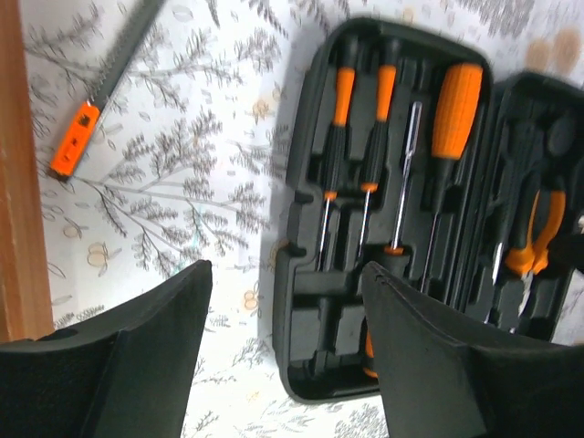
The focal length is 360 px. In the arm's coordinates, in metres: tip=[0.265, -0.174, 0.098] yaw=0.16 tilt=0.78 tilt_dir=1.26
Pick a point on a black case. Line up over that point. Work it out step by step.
Black case: at (319, 312)
Where the gripper would land: (230, 227)
Error right in the image ≈ 0.053 m
Error up in the image ≈ -0.058 m
Image right, in the arm's axes = (cos(yaw), sin(yaw)) = (cos(0.16), sin(0.16)) = (0.987, 0.159)
Image up, in the arm's axes = (-sin(yaw), cos(yaw)) = (-0.159, 0.987)
Move = error right * image right + error up * image up = 0.053 * (0.987, 0.159) + (-0.058) * (-0.159, 0.987) = (0.062, -0.049) m
New position = tip + move = (0.265, -0.174) + (0.062, -0.049) = (0.327, -0.223) m
Length of the move = sqrt(0.062^2 + (-0.049)^2) = 0.079 m
Lined up already (within 0.02 m)? 0.079 >= 0.02, so no
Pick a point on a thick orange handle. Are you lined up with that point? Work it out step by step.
Thick orange handle: at (67, 157)
Where the gripper would land: (230, 227)
Error right in the image ≈ -0.086 m
Error up in the image ≈ 0.045 m
Image right, in the arm's axes = (cos(yaw), sin(yaw)) = (cos(0.16), sin(0.16)) = (0.987, 0.159)
Image up, in the arm's axes = (-sin(yaw), cos(yaw)) = (-0.159, 0.987)
Move = error right * image right + error up * image up = -0.086 * (0.987, 0.159) + 0.045 * (-0.159, 0.987) = (-0.092, 0.031) m
New position = tip + move = (0.265, -0.174) + (-0.092, 0.031) = (0.173, -0.143) m
Length of the move = sqrt((-0.092)^2 + 0.031^2) = 0.097 m
Lined up (within 0.02 m)? 0.097 >= 0.02, so no
